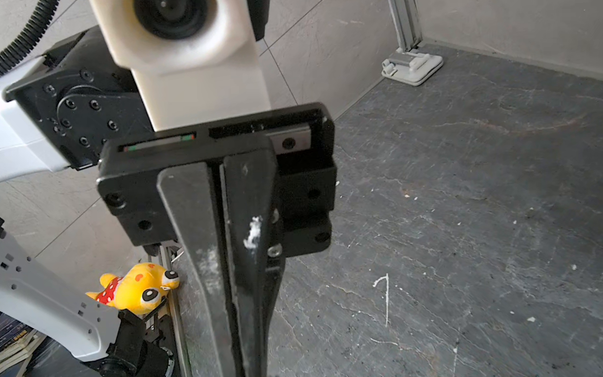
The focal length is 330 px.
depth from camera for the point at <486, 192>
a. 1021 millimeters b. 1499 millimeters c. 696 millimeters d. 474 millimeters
d
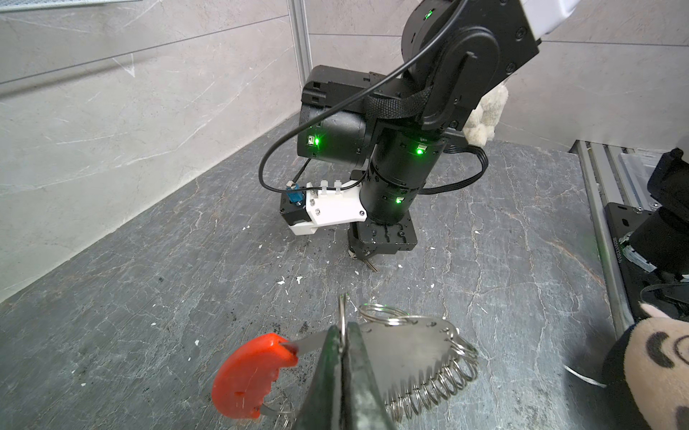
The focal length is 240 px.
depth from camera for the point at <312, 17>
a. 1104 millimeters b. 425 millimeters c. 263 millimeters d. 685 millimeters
d
